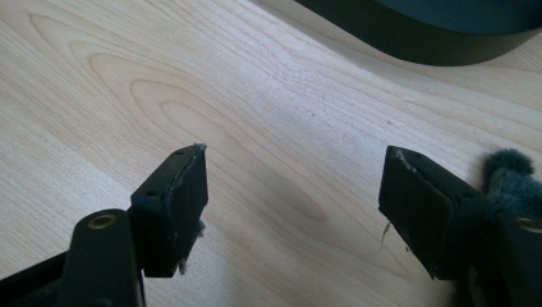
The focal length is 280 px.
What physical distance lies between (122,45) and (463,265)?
0.182 meters

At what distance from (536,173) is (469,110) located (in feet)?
0.147

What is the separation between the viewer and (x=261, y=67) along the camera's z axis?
0.153m

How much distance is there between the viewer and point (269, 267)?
0.134 m

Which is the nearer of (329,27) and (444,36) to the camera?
(444,36)

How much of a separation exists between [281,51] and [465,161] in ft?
0.372

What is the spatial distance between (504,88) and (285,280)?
154 millimetres

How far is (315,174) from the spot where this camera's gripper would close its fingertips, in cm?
3.3

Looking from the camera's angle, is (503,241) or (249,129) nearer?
(503,241)

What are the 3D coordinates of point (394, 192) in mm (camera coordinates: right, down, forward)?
(41, 13, 91)

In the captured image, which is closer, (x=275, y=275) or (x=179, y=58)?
(x=275, y=275)

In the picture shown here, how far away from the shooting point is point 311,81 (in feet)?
0.496

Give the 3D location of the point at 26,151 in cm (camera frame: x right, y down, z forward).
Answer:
(-12.9, -0.1, 14.5)

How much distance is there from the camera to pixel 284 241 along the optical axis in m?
0.136

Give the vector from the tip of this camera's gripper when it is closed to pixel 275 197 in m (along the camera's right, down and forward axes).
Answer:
(-0.006, 0.016, 0.028)

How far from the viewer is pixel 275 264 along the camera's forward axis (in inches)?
5.29

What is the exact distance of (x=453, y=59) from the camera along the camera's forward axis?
14.4cm

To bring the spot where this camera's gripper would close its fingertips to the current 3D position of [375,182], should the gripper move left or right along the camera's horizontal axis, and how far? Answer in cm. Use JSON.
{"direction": "right", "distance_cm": 4.5}

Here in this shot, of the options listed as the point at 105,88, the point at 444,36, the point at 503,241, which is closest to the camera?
the point at 503,241

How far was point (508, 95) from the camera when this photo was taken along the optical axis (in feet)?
0.489

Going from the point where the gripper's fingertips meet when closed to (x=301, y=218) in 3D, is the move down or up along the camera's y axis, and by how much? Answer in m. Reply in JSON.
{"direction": "down", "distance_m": 0.026}

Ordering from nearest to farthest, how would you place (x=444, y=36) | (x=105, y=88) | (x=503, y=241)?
1. (x=503, y=241)
2. (x=444, y=36)
3. (x=105, y=88)

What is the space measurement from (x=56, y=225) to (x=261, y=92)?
4.88 inches

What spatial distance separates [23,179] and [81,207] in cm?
3.5

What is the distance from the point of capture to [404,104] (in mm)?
149

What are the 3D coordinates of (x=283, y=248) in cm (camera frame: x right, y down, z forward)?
(0.6, 4.7, 13.6)

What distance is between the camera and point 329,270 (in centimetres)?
13.4
